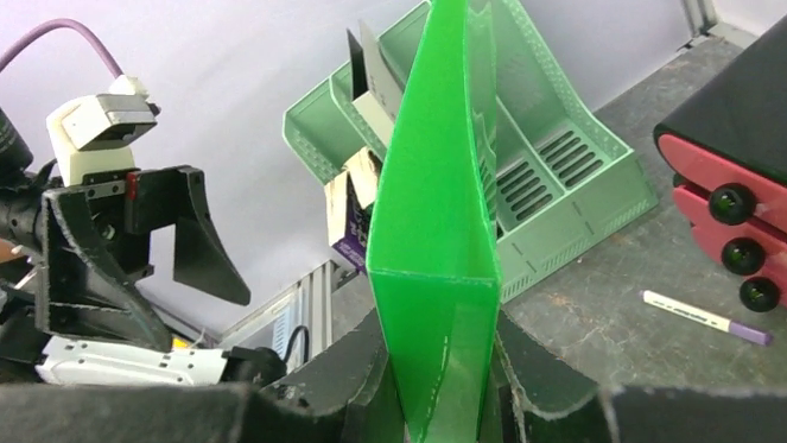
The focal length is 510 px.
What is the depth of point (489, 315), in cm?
8.7
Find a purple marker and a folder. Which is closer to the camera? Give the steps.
Purple marker: pixel (705, 317), depth ≈ 47.5 cm
Folder: pixel (437, 210), depth ≈ 8.3 cm
Depths: 8.3 < 47.5
Closer to the camera: folder
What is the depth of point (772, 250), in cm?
37.9
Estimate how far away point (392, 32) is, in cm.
66.0
